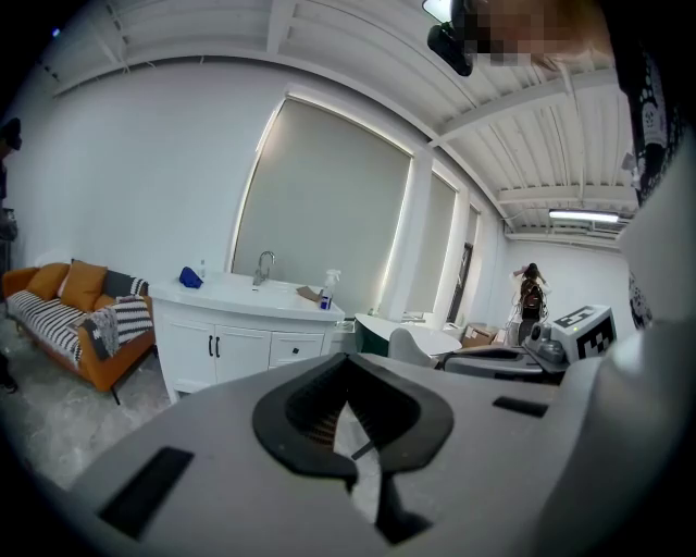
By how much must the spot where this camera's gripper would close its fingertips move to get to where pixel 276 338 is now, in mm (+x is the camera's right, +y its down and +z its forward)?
(-373, 280, 694)

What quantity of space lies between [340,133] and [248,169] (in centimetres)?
102.3

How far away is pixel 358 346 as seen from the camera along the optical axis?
4.250 ft

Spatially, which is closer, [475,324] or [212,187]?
[212,187]

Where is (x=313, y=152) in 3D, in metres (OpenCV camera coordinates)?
(-0.296, -1.158, 1.304)

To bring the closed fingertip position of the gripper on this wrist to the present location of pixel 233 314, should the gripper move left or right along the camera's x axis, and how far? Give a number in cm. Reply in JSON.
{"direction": "left", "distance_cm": 55.4}

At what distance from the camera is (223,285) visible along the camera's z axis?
0.916 metres

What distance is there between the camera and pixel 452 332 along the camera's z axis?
7.578 ft

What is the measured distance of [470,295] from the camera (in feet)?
8.240

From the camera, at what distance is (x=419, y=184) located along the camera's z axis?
65.12 inches

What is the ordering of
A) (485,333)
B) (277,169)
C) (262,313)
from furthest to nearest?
(485,333) → (277,169) → (262,313)

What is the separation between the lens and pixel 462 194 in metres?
2.095

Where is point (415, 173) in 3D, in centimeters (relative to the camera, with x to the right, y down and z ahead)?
(85.2, -124.5, 169.7)

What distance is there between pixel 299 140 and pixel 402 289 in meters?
1.839

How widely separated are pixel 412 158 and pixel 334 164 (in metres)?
1.109

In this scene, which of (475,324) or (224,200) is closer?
(224,200)

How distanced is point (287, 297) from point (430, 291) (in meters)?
1.958

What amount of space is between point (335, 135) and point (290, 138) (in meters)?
0.454

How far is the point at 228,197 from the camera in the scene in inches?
38.21

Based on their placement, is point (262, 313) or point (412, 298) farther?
point (412, 298)

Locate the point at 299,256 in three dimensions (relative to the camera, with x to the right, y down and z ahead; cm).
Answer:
(-40.7, -18.0, 141.9)

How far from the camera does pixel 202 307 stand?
61.3 cm

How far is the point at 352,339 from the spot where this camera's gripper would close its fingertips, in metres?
1.541

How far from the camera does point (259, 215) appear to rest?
1228 mm

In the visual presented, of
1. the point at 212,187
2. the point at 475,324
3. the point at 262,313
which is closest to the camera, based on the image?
the point at 262,313

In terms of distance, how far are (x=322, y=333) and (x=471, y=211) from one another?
10.587ft

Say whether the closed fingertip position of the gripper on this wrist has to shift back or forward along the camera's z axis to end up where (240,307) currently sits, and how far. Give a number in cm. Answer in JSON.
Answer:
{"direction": "forward", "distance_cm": 57.0}
